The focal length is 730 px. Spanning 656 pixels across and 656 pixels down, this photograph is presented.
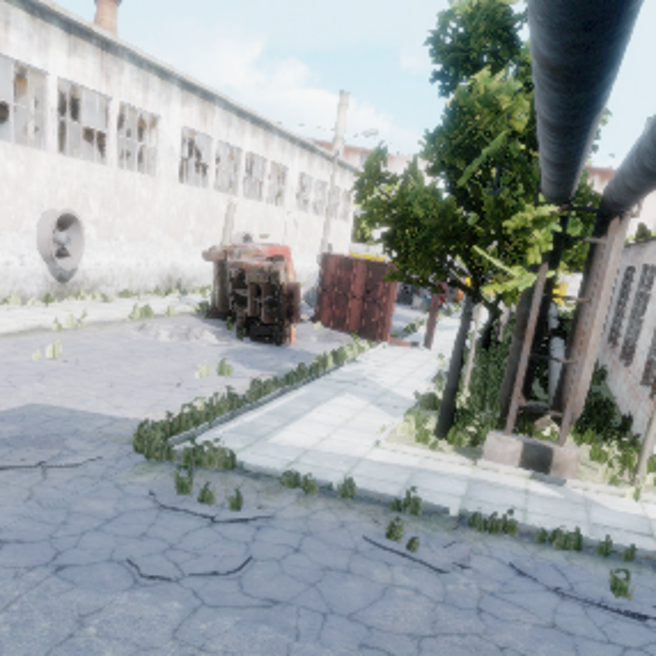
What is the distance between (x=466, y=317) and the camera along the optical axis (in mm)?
15536

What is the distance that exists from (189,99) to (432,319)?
17503mm

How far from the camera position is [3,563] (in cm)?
752

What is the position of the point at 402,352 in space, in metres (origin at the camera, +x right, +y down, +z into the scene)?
(2.88, 1.13, 28.86)

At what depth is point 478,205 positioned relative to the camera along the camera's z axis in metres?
15.9

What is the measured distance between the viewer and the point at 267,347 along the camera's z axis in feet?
83.4

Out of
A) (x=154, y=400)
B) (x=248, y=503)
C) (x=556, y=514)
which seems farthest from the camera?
(x=154, y=400)

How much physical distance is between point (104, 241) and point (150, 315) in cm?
555

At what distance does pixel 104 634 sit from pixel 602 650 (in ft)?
16.7

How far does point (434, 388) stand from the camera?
71.2 feet

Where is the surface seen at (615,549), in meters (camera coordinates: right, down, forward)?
(4.16, 3.20, 10.17)

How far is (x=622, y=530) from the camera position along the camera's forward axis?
36.7 feet

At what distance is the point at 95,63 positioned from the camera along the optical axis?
31.1 meters

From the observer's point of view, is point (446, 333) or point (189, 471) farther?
point (446, 333)

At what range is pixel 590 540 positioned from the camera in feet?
33.6

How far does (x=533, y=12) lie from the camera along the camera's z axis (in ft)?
13.4

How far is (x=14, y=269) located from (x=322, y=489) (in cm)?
2011

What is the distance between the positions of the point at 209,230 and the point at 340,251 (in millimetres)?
27966

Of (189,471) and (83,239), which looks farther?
(83,239)

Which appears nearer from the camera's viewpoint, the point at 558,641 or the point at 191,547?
the point at 558,641

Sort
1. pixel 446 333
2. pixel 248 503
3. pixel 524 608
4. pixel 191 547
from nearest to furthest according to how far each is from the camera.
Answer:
1. pixel 524 608
2. pixel 191 547
3. pixel 248 503
4. pixel 446 333

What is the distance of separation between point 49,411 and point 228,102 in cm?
3145

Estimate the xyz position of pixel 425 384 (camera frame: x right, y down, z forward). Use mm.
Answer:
(2942, 1827, 22297)
